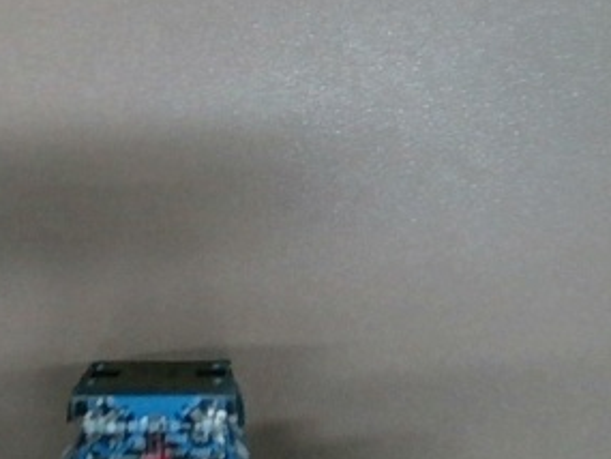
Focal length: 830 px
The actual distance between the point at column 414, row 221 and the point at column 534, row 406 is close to 5.2 centimeters.
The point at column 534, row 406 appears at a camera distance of 20.6 centimeters.
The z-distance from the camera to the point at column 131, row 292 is 19.2 centimeters.
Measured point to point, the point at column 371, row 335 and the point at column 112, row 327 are 6.1 centimeters apart.
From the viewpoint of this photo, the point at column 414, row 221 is 19.9 centimeters away.
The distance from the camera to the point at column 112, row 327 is 19.2 centimeters.
